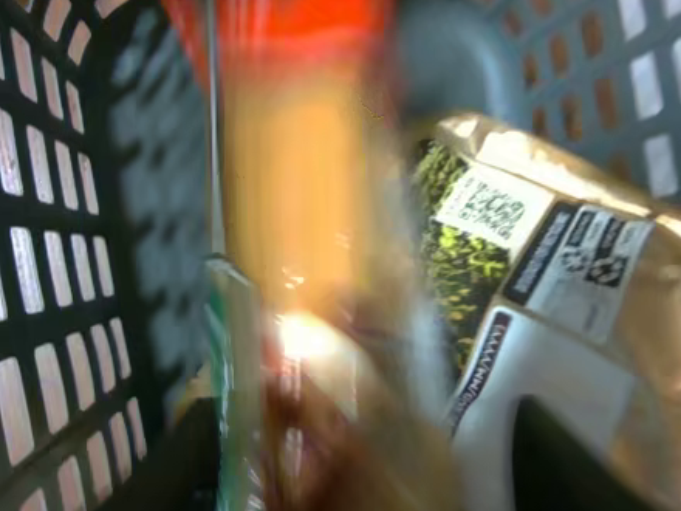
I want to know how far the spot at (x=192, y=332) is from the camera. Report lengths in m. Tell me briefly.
The camera is 0.253 m from the spot at (x=192, y=332).
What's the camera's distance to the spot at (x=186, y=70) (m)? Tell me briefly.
0.258 m from the camera.
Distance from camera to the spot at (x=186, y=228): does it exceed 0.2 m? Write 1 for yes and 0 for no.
1
